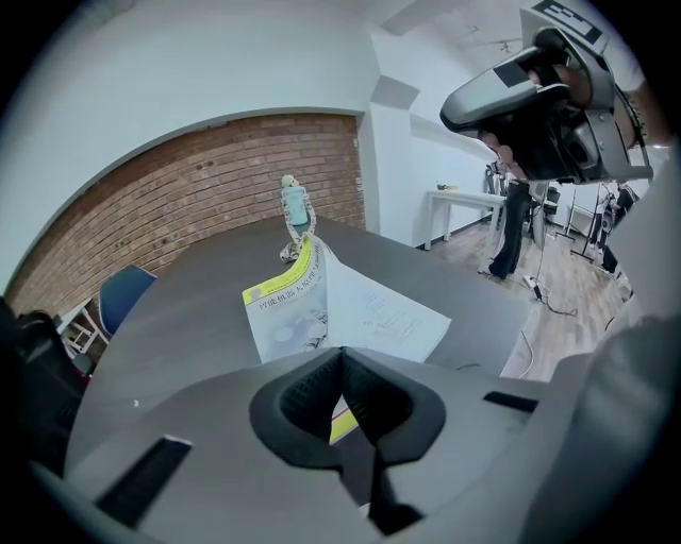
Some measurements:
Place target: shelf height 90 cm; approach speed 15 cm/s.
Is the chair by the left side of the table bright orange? No, it's dark blue.
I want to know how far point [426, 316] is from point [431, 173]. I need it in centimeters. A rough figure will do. 257
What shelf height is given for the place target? The shelf height given is 90 cm.
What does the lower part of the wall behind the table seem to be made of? Brick.
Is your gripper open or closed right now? Your gripper is partly open, with a gap between its black fingers.
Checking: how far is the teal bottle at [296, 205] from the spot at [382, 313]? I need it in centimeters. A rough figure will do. 75
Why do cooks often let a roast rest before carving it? Resting helps the meat keep more of its juices when it is cut.
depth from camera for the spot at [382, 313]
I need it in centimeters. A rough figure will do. 23
